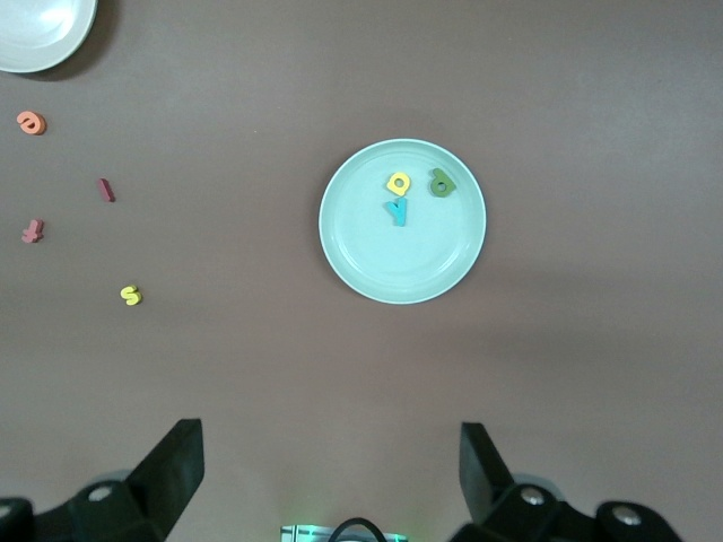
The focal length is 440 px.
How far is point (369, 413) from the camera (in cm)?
61.9
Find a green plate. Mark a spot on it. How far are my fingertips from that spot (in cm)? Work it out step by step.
Where the fingertips would meet: pixel (335, 431), depth ≈ 16.4 cm
Green plate: pixel (397, 261), depth ≈ 55.5 cm
Forward = object depth − fingertip depth = 55.5 − 16.4 = 39.1 cm
Right of the fingertips ≈ 5.2 cm
Down from the fingertips ≈ -7.4 cm
Total distance = √(forward² + right² + down²) = √(39.1² + 5.2² + (-7.4)²) = 40.1 cm
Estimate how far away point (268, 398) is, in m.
0.615
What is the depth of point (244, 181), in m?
0.537
